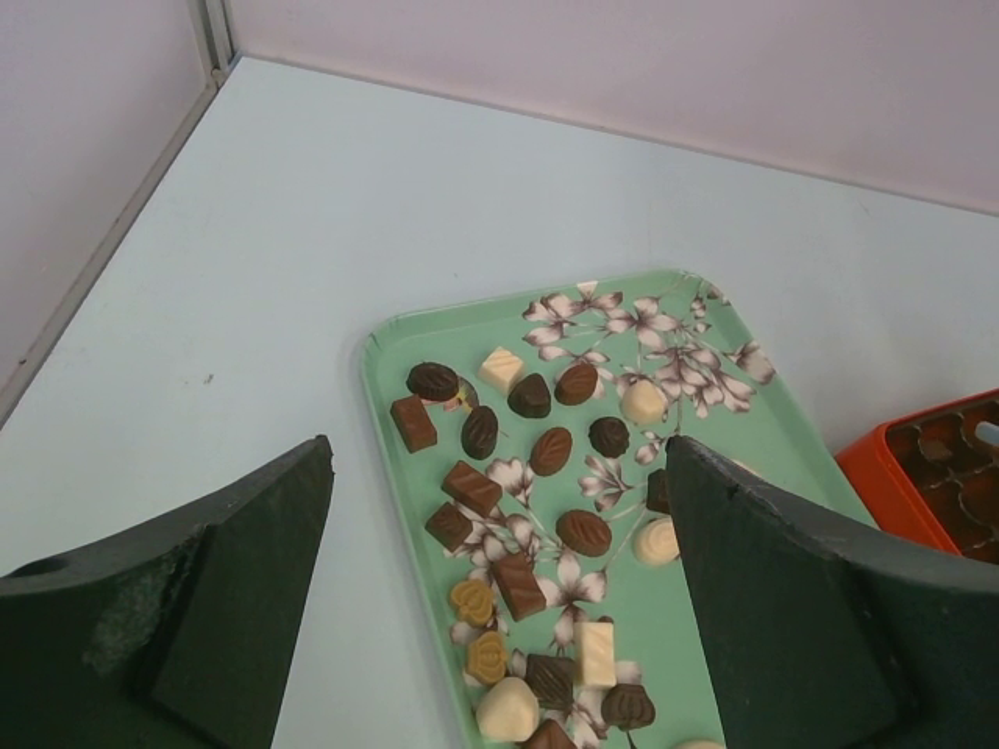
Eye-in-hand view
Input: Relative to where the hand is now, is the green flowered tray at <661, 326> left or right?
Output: right
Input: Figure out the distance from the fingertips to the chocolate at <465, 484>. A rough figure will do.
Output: 24 centimetres
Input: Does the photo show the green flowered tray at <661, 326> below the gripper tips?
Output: no
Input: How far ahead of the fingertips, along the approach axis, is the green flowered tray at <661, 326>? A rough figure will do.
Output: 27 centimetres
